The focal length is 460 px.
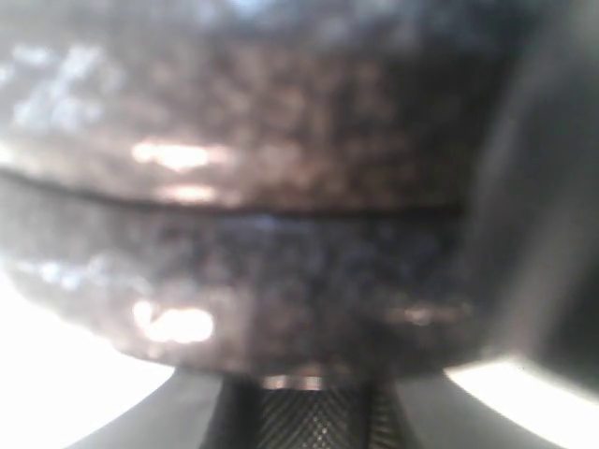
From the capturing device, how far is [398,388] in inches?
2.90

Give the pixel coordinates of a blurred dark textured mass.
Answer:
[282,187]

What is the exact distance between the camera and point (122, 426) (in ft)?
0.211

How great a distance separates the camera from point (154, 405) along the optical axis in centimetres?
7.0

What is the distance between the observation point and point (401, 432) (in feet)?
0.205

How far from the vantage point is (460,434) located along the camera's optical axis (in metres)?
0.061

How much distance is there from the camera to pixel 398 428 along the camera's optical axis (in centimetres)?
6.4

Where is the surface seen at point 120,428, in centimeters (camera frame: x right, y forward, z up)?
(-2.4, 6.4, -3.1)

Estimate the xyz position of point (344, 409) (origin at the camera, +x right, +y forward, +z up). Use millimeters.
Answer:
(8, 77, -34)

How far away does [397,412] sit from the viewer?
0.068 metres

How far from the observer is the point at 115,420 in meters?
0.066
